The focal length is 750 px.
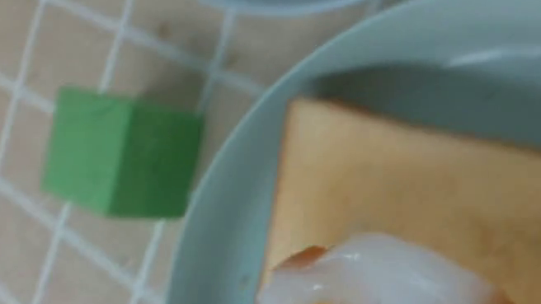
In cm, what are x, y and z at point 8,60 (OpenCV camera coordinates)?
(-11.2, -3.9, 31.8)

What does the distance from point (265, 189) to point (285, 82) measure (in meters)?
0.034

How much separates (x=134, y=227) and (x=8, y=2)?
123 millimetres

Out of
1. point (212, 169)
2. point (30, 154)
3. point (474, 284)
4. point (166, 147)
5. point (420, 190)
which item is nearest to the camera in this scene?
point (474, 284)

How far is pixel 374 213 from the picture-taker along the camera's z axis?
18.5cm

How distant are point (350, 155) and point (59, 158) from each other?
0.101 metres

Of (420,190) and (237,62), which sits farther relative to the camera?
(237,62)

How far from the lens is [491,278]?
6.56 inches

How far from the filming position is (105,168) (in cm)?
22.6

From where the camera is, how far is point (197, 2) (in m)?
0.257

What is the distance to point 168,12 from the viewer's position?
26.5 cm

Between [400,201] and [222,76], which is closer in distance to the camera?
[400,201]

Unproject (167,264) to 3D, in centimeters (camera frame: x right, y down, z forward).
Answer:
(-3.6, 3.9, 25.6)

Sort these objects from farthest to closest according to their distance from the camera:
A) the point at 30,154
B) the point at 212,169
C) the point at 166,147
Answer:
the point at 30,154 > the point at 166,147 > the point at 212,169

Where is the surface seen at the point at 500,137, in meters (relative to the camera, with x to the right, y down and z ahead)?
(0.056, -0.003, 0.189)

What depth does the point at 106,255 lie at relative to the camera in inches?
10.77

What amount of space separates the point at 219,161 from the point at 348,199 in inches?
1.74

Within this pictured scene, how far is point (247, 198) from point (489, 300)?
0.381 feet

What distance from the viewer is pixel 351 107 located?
0.194 meters

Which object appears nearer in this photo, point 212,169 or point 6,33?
point 212,169

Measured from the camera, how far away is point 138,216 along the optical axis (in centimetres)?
23.5

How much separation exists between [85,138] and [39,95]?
82mm

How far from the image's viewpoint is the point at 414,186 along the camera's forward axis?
18.0 centimetres
